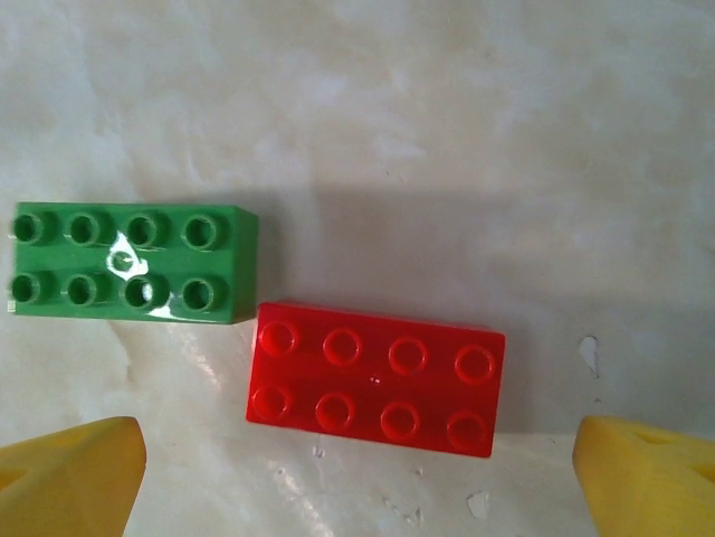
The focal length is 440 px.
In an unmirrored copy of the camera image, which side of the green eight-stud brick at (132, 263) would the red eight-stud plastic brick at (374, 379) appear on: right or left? right
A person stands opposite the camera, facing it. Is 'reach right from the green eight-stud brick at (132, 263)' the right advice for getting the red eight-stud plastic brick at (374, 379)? no
